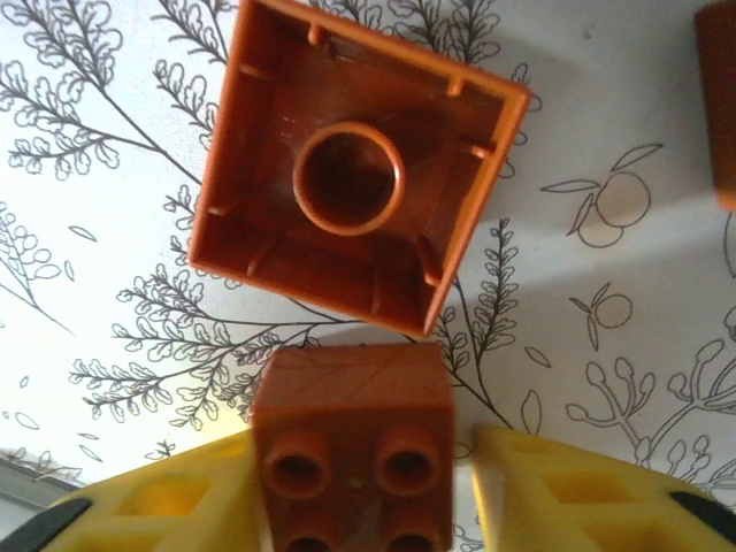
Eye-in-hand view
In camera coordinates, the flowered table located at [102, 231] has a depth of 3.0 inches.
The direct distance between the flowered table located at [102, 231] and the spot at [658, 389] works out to 4.2 inches.
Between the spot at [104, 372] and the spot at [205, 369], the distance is 0.8 inches.
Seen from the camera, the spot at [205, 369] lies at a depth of 3.4 inches.
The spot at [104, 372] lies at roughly 3.4 inches from the camera.
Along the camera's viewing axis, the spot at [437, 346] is 3.3 inches out.
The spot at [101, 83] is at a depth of 2.7 inches.
